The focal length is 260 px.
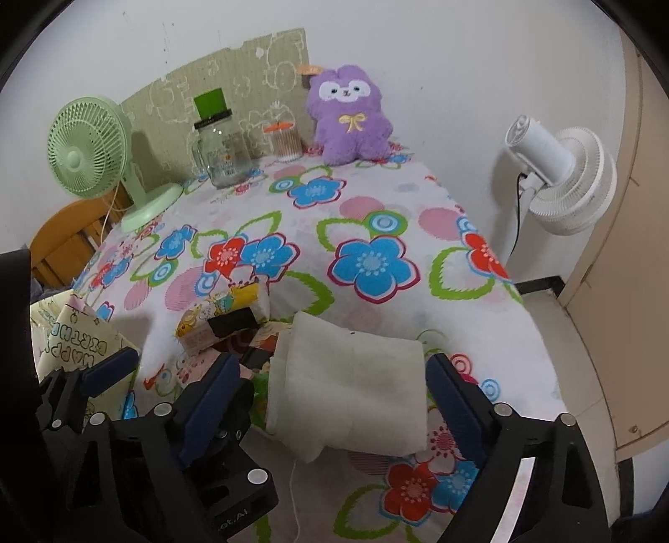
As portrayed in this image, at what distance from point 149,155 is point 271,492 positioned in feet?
2.323

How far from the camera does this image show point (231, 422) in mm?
98

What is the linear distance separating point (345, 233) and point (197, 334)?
0.175 m

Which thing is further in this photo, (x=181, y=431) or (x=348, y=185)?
(x=348, y=185)

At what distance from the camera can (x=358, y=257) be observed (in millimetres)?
238

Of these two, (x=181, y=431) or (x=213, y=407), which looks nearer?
(x=181, y=431)

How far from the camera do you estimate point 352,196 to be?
12.54 inches

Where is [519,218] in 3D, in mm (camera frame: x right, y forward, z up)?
(437, 469, 158)

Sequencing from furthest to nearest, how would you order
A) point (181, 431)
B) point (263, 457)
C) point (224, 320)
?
1. point (224, 320)
2. point (263, 457)
3. point (181, 431)

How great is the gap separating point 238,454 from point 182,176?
651mm

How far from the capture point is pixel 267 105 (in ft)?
1.414

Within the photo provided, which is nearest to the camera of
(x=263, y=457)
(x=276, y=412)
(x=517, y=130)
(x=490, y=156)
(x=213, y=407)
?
(x=213, y=407)

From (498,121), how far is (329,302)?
2.079ft

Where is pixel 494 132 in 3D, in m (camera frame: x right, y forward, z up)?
(0.407, 0.463, 0.386)

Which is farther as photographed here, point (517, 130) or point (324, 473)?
point (517, 130)

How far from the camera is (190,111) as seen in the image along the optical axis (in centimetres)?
40.7

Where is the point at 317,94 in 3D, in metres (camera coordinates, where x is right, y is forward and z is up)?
(-0.026, 0.363, 0.339)

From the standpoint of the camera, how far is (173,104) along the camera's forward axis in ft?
1.260

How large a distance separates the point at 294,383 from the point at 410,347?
0.260 ft

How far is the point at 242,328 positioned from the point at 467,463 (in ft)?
0.573

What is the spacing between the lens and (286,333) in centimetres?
13.4

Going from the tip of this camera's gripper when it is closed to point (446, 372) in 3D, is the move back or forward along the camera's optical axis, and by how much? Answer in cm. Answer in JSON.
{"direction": "back", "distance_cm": 4.0}

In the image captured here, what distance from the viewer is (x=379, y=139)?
0.374 m

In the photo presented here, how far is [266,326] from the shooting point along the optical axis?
0.176m

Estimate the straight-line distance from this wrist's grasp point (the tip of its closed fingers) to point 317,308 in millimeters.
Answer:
79

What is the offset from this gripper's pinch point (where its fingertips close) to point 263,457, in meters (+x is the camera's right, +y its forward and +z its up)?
(-0.044, 0.003, -0.071)

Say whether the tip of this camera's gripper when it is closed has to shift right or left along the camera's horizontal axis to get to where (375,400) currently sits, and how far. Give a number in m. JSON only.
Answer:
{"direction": "right", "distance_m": 0.020}
